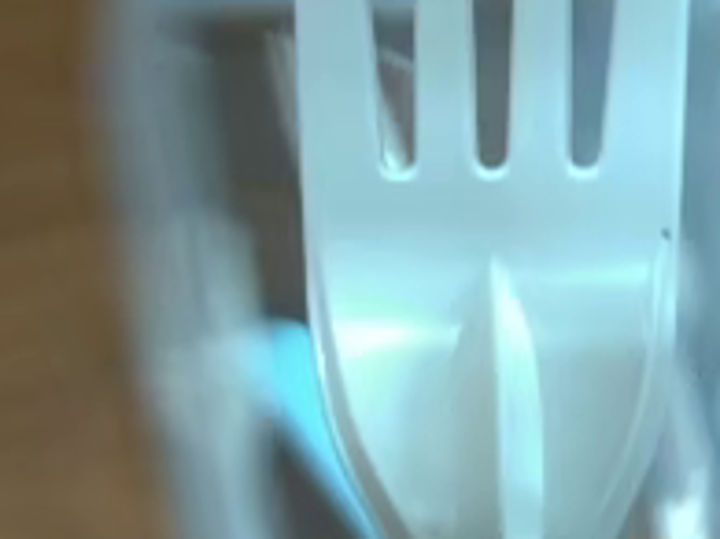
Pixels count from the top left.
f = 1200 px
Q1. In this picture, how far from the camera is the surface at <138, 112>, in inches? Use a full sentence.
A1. Seen from the camera, the surface at <138, 112> lies at a depth of 13.8 in.

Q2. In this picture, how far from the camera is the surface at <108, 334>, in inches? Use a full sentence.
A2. Seen from the camera, the surface at <108, 334> lies at a depth of 12.8 in.

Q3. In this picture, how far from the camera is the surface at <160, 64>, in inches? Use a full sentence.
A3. Seen from the camera, the surface at <160, 64> lies at a depth of 14.1 in.

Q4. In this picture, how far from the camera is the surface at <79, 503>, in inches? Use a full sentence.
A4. Seen from the camera, the surface at <79, 503> lies at a depth of 12.1 in.

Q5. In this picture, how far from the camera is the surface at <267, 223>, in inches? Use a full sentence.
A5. Seen from the camera, the surface at <267, 223> lies at a depth of 13.8 in.

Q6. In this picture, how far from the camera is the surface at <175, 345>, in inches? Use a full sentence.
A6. Seen from the camera, the surface at <175, 345> lies at a depth of 13.0 in.

